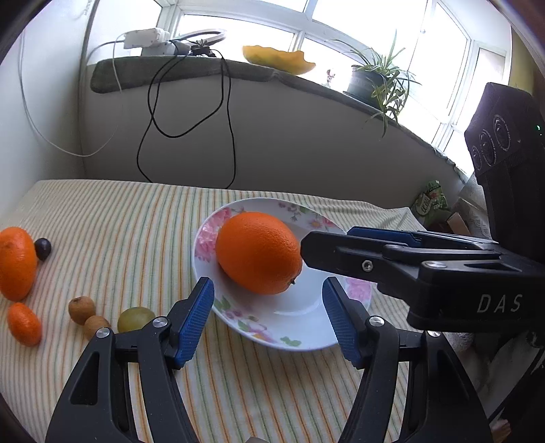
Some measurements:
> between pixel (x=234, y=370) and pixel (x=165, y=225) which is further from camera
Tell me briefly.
Looks like pixel (x=165, y=225).
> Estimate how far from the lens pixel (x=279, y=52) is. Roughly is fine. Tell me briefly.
That's 14 inches.
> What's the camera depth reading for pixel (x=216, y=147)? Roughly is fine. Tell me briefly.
I'd say 18 inches.
